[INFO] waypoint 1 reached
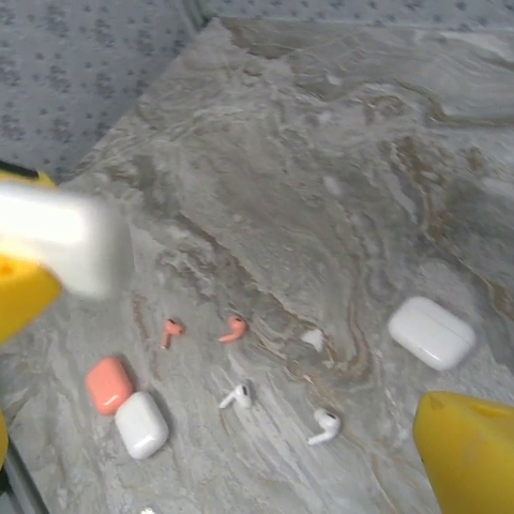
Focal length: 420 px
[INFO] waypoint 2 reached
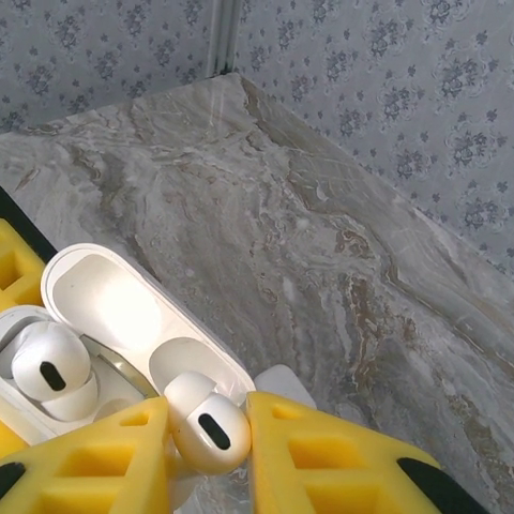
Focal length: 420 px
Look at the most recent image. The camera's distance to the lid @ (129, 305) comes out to 96 mm.
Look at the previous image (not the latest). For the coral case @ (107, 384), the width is 46 mm.
